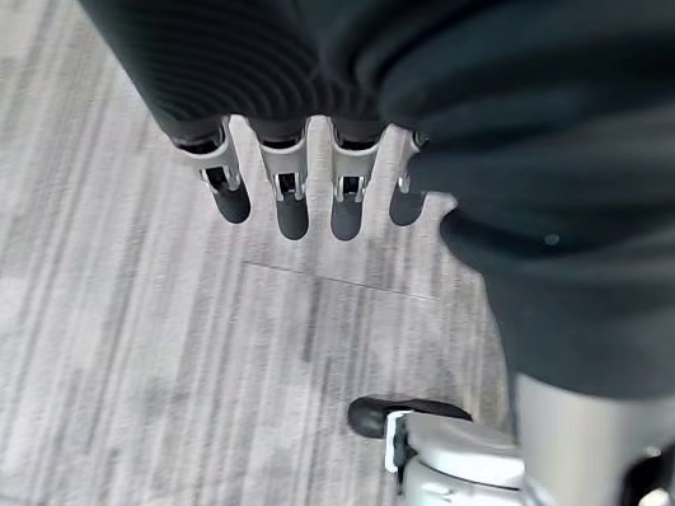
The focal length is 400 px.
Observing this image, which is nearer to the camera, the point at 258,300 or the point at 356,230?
the point at 356,230

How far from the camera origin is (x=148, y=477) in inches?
18.58

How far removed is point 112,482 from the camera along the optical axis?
46.4 cm

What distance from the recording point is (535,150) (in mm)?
58

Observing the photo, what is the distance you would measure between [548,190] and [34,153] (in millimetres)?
675

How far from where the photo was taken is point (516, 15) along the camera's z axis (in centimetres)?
5.1

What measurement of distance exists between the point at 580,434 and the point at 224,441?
0.51 m

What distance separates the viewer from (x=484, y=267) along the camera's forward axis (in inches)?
3.02

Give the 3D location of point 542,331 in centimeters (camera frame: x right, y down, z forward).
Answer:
(3.7, 1.4, 7.3)

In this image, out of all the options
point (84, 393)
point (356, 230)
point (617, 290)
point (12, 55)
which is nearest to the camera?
point (617, 290)

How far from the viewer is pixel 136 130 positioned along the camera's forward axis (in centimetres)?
58.6

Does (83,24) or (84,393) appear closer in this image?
(84,393)

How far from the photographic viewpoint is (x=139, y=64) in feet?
0.26

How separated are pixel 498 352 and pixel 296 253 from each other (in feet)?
1.10

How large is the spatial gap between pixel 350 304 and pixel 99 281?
0.34 m

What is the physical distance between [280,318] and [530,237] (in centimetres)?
50.5

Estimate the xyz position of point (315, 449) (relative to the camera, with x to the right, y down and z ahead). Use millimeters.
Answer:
(-29, 263, 513)

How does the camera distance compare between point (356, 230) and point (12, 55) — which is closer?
point (356, 230)

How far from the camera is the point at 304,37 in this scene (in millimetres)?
69

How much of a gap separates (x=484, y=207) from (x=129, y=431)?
0.55 metres

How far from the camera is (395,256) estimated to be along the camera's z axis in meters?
0.61

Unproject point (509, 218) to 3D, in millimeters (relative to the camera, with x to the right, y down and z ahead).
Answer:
(29, -6, 69)

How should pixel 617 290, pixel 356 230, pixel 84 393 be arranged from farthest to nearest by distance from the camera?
1. pixel 84 393
2. pixel 356 230
3. pixel 617 290
